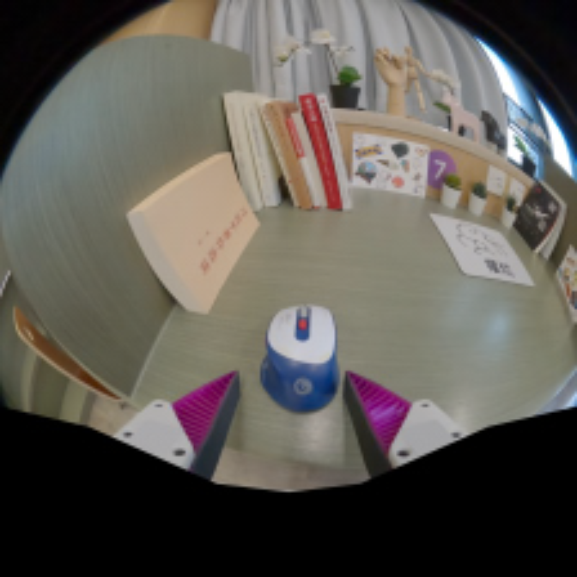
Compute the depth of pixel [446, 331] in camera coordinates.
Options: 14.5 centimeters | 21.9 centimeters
21.9 centimeters
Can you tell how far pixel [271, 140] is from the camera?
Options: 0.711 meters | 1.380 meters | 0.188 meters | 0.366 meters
0.366 meters
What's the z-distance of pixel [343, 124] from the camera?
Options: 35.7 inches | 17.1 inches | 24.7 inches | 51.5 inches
17.1 inches
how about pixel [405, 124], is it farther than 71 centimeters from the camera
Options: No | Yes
No
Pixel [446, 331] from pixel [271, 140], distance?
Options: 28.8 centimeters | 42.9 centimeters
42.9 centimeters
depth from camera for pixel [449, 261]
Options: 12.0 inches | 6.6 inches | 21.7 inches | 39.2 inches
12.0 inches
